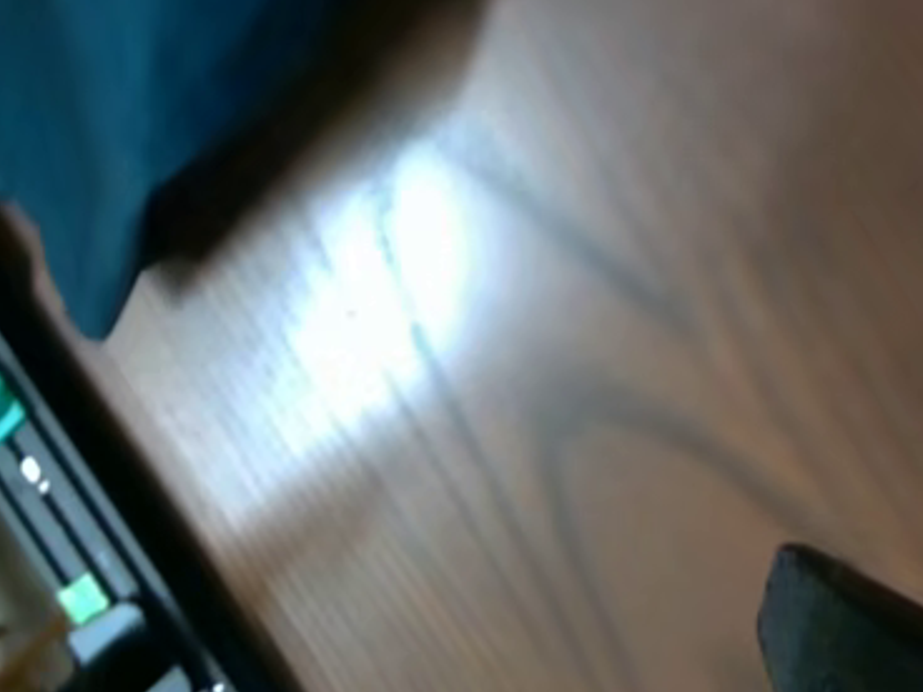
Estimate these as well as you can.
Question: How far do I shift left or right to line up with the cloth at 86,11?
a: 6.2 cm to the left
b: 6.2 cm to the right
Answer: a: 6.2 cm to the left

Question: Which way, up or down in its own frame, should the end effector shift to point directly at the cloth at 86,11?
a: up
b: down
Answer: a: up

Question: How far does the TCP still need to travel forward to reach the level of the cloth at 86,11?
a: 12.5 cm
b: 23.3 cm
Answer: a: 12.5 cm

